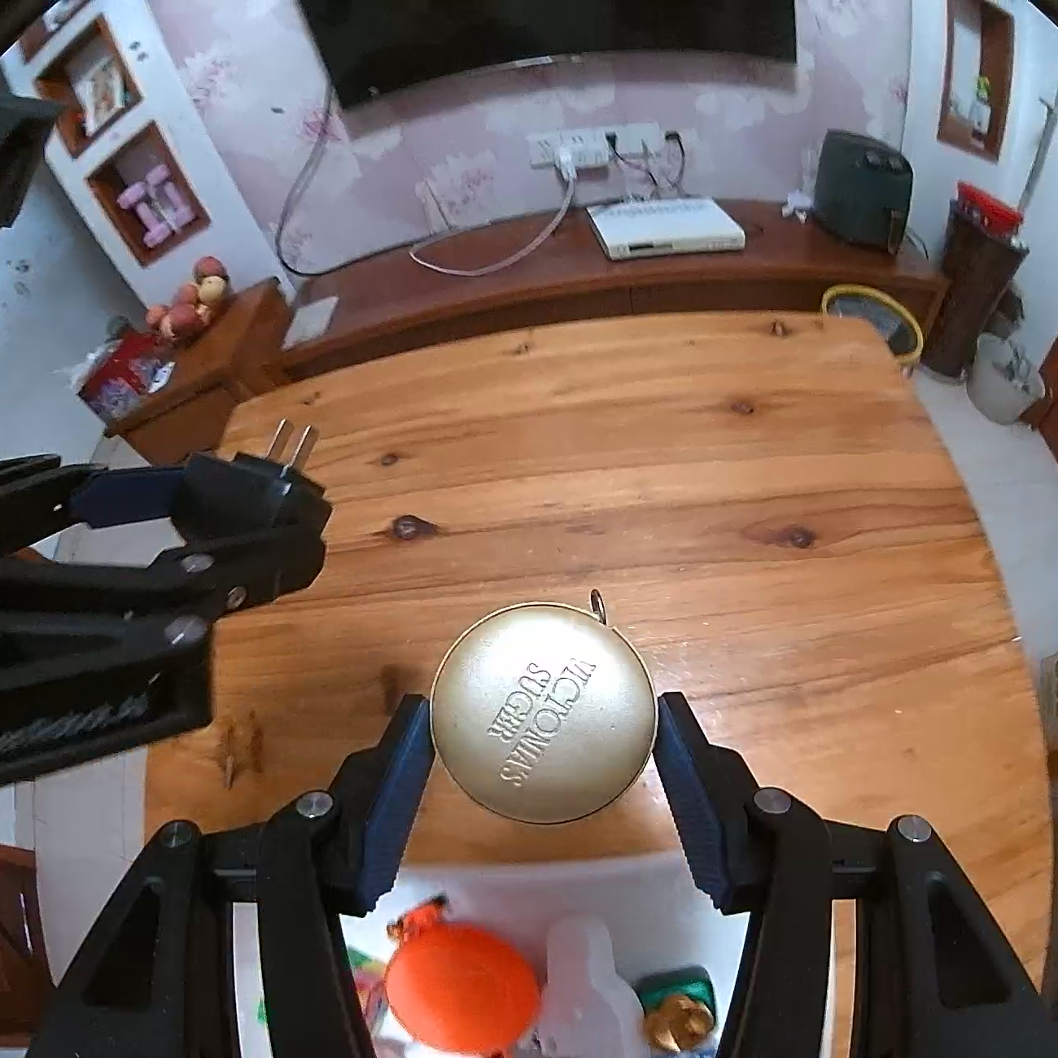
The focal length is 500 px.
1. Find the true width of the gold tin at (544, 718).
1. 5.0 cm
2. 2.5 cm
1.
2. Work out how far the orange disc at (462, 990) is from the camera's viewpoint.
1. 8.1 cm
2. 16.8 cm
2.
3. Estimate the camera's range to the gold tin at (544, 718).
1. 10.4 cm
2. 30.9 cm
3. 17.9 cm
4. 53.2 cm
1.
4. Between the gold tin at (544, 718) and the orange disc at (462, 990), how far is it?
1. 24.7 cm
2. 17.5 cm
2.
